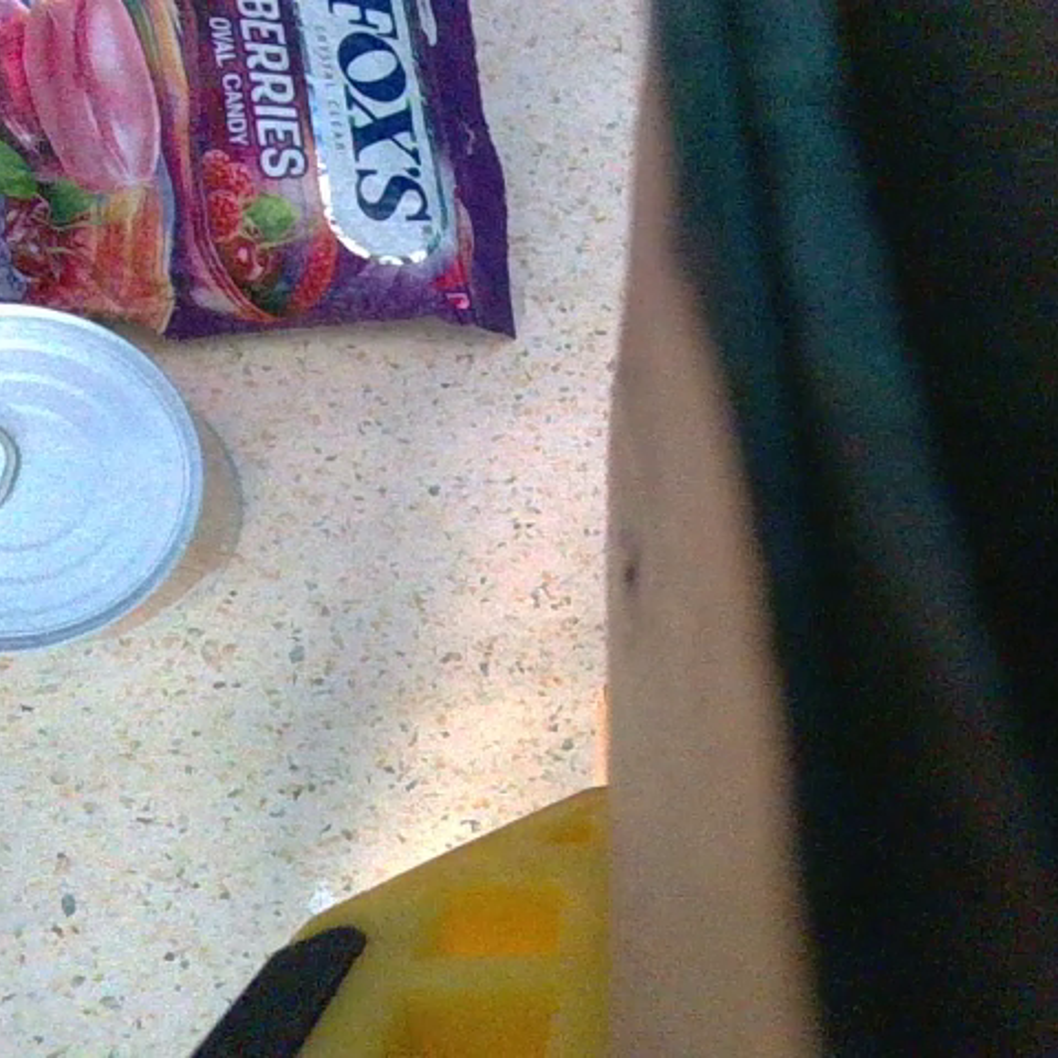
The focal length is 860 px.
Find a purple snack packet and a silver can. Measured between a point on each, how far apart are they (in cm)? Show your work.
Purple snack packet: at (318, 155), depth: about 23.3 cm
Silver can: at (56, 474), depth: about 18.4 cm
Difference in the image plane: about 9.8 cm
Depth difference = 23.3 - 18.4 = 4.9 cm
Distance = sqrt(difference in the image plane^2 + depth difference^2) = sqrt(9.8^2 + 4.9^2) = 11.0 cm
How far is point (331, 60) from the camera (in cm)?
23.8
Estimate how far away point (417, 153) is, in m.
0.25
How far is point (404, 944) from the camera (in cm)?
6.1
